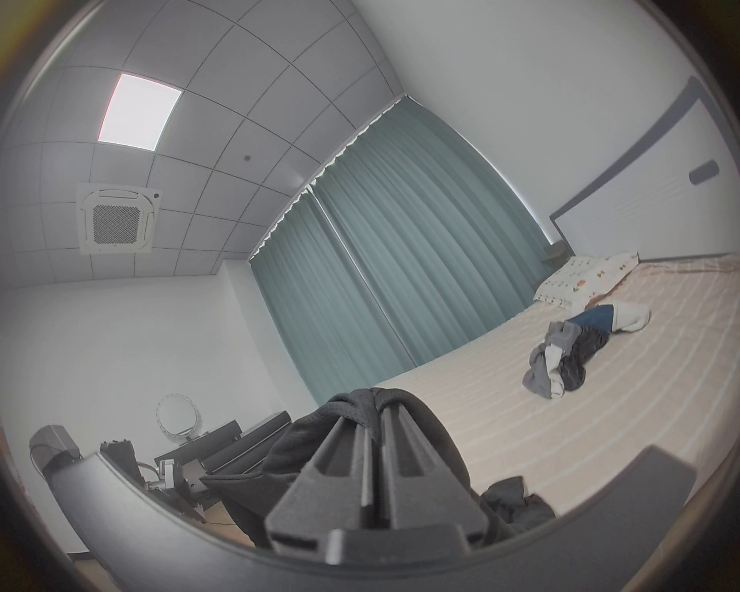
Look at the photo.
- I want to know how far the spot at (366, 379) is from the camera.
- The spot at (366, 379) has a depth from the camera of 7.5 feet.
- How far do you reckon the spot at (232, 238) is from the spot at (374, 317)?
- The spot at (232, 238) and the spot at (374, 317) sit about 7.5 feet from each other.
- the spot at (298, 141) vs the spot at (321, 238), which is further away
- Out of the spot at (298, 141) and the spot at (321, 238), the one further from the camera is the spot at (321, 238).
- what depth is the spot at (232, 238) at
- The distance from the camera to the spot at (232, 238) is 8.1 feet.
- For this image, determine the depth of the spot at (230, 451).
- Measured from the camera, the spot at (230, 451) is 4.9 feet away.
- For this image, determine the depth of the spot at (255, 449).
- The image puts the spot at (255, 449) at a depth of 5.6 feet.
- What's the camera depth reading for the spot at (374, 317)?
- Measured from the camera, the spot at (374, 317) is 7.1 feet away.
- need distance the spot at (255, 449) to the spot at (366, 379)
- A straight line from the spot at (255, 449) to the spot at (366, 379) would be 5.0 feet long.
